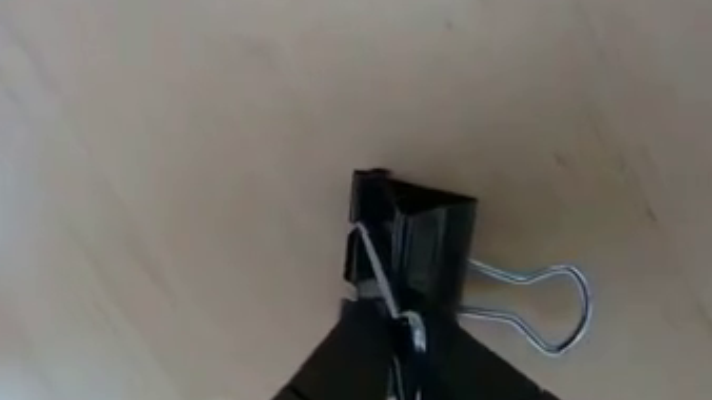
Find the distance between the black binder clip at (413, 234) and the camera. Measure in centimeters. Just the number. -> 10.7
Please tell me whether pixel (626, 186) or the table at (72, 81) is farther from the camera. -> table at (72, 81)
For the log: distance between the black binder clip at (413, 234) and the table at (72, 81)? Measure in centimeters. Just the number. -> 7.3
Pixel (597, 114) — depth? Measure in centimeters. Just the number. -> 10.2
